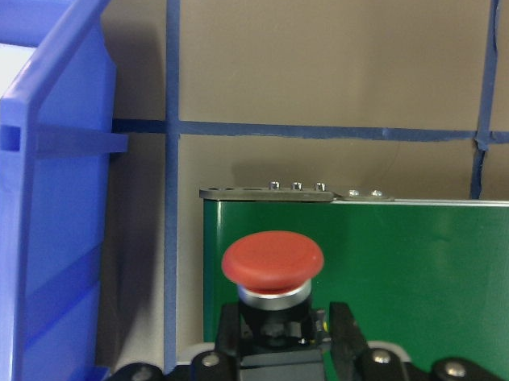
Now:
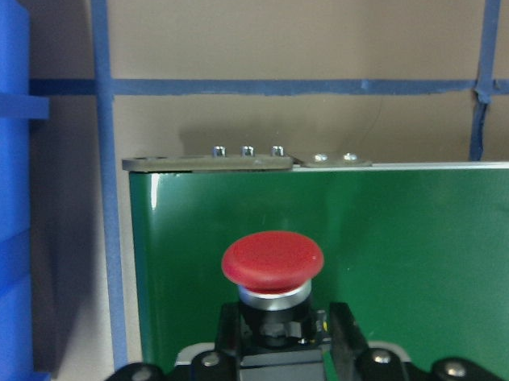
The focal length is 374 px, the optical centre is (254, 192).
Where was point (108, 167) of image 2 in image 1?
[171, 192]
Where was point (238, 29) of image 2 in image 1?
[283, 85]
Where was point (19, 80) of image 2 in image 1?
[110, 122]
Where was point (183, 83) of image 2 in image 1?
[237, 127]
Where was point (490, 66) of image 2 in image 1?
[488, 120]
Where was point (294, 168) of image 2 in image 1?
[333, 201]
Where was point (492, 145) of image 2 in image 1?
[489, 186]
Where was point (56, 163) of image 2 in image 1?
[128, 188]
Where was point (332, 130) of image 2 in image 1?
[357, 168]
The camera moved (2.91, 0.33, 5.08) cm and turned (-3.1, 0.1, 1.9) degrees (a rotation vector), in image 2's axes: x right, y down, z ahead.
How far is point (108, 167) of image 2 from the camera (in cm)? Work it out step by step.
Same point in image 1: (171, 192)
Lens distortion: small
With the camera's turn undone = (171, 192) rotated by (3.1, -0.1, -1.9) degrees = (170, 175)
Parallax in x = 170 − 108 = 62 px
Pixels from centre = 170 − 254 = -84 px
Depth = (focal length × move right − pixels from centre × move ahead) ÷ parallax = (374 × 2.91 − (-84) × 5.08) ÷ 62 = (1088.34 − (-426.72)) ÷ 62 = 1515.06 ÷ 62 = 24.4 cm
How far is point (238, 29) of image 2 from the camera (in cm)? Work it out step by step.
Same point in image 1: (283, 85)
Lens distortion: small
With the camera's turn undone = (283, 85) rotated by (3.1, -0.1, -1.9) degrees = (279, 62)
Parallax in x = 279 − 238 = 41 px
Pixels from centre = 279 − 254 = 25 px
Depth = (focal length × move right − pixels from centre × move ahead) ÷ parallax = (374 × 2.91 − 25 × 5.08) ÷ 41 = (1088.34 − 127) ÷ 41 = 961.34 ÷ 41 = 23.4 cm
